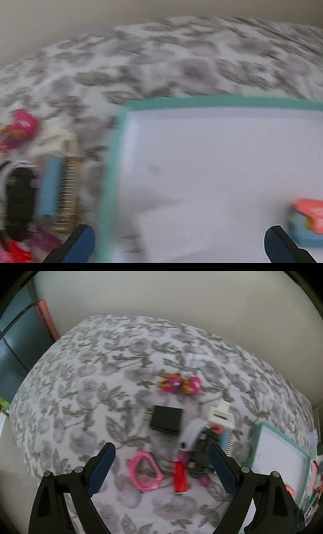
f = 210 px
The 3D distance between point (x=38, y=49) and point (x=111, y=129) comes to 440 millimeters.
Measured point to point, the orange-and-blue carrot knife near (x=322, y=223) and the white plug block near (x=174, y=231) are 123 millimeters apart.
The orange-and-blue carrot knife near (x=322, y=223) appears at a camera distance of 115 millimeters.
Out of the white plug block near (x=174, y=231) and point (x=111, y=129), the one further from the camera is point (x=111, y=129).
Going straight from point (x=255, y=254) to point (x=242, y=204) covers 46 millimeters.
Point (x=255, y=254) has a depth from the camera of 132 millimeters.
